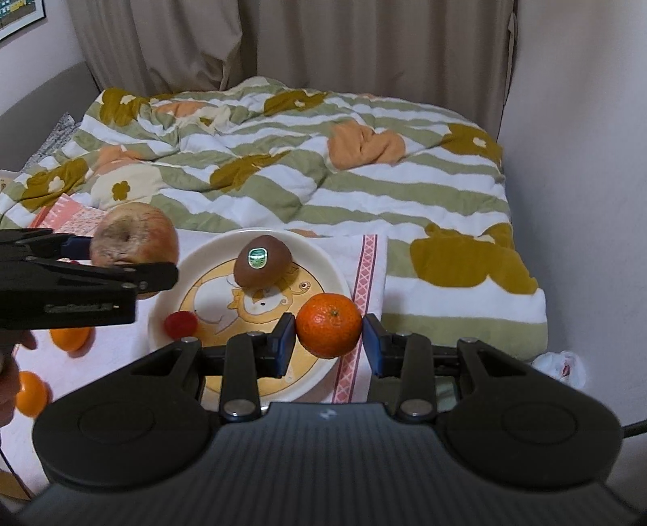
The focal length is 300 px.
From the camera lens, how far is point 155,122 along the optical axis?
3.013ft

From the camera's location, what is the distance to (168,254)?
7.24 inches

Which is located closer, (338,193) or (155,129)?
(338,193)

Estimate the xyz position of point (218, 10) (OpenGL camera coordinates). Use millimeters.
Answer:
(-444, 975, -888)

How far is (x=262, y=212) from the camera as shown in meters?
0.626

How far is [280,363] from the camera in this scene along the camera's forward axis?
9.8cm

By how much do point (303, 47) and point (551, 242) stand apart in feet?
3.979

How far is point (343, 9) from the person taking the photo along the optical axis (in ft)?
3.061

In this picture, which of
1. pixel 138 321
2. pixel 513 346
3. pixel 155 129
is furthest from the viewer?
pixel 155 129

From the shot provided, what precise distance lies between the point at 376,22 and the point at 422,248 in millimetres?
1003

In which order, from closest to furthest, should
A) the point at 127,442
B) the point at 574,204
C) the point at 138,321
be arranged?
the point at 127,442, the point at 138,321, the point at 574,204

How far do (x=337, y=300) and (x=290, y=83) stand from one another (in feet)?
4.477

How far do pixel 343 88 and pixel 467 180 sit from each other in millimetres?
812

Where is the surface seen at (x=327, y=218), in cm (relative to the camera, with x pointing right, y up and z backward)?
(0.3, 6.6, -65.5)

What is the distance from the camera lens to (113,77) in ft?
3.841

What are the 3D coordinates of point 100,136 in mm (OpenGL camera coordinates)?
(-921, 457, -906)

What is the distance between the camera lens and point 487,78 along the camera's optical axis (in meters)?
0.977

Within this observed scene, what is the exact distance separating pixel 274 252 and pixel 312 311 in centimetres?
16.4

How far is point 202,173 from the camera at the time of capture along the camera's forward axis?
0.761 meters

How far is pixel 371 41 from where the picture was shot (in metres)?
1.015

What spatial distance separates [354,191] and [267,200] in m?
0.217

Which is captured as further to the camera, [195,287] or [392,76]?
[392,76]

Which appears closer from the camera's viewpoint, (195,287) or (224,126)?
(195,287)
